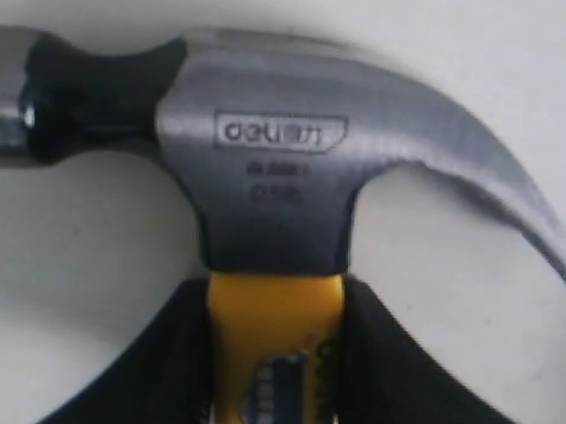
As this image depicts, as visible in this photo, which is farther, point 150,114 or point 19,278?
point 19,278

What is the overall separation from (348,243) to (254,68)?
0.101ft

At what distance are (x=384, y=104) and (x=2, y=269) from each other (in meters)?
0.088

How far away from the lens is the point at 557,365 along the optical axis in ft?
0.439

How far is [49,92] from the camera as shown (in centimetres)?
8.0

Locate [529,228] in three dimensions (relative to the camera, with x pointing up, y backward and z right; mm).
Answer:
(-3, -106, 44)

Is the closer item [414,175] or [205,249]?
[205,249]

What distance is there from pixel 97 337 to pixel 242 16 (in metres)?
0.076

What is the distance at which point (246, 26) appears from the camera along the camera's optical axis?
4.11 inches

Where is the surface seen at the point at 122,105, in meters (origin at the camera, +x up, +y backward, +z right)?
(0.015, -0.081, -0.023)

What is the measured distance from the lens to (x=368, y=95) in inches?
3.26

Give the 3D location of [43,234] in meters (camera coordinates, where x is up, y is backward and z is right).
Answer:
(-0.004, -0.120, -0.049)

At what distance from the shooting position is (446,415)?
75mm

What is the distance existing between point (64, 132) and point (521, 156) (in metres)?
0.083

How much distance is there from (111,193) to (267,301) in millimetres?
44

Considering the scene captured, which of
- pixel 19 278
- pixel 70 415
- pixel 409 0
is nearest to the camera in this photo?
pixel 70 415

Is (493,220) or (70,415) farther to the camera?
(493,220)

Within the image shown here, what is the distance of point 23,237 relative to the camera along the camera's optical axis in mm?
121

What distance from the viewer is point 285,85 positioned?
81mm

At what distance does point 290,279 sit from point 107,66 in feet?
0.140

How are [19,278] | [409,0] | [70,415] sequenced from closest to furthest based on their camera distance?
1. [70,415]
2. [409,0]
3. [19,278]

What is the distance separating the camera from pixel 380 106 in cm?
8.3

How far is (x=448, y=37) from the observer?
0.105 m
